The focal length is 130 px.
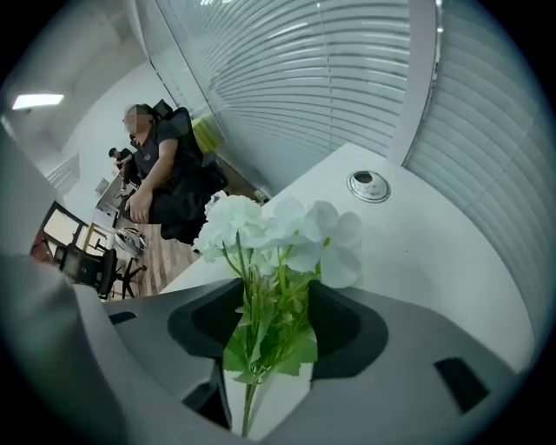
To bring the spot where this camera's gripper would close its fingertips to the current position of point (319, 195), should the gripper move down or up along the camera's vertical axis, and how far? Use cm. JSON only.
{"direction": "up", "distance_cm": 8.7}

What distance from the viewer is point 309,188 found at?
193 mm

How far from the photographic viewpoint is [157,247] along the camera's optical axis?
4.308 feet

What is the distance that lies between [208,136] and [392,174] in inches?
60.62

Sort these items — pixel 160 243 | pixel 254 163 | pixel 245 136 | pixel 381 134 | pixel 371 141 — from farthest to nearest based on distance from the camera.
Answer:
pixel 160 243, pixel 254 163, pixel 245 136, pixel 371 141, pixel 381 134

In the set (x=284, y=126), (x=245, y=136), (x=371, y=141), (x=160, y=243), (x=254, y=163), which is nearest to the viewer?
(x=371, y=141)

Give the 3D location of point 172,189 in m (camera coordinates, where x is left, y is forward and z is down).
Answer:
(0.551, 0.578, -0.157)

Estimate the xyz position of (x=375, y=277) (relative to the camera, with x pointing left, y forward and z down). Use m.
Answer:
(-0.107, 0.116, 0.063)

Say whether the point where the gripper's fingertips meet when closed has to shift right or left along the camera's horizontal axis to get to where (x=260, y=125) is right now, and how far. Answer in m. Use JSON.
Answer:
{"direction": "left", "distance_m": 0.062}

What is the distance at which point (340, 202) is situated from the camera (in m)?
0.17

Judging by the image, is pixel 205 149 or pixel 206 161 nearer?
pixel 206 161

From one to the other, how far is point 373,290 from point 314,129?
1.191ft

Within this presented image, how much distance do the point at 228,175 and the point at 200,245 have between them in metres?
1.62

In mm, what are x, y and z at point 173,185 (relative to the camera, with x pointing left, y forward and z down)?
(556, 588, -183)

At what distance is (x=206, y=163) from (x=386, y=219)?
0.82 meters

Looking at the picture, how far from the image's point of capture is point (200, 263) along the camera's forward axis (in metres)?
0.17

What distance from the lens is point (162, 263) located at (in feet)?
3.86

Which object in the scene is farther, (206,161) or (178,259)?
(178,259)

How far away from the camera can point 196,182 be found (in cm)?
68.0

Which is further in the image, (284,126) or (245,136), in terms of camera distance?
(245,136)

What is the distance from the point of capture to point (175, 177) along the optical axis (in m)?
0.60

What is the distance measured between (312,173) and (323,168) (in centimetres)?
2.3

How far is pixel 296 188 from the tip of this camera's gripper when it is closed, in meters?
0.14

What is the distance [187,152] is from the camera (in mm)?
692

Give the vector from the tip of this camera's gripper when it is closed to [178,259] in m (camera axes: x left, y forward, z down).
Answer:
(1.024, 1.052, 0.366)

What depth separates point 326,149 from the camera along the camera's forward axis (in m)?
0.32

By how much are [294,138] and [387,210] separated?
1.181 ft
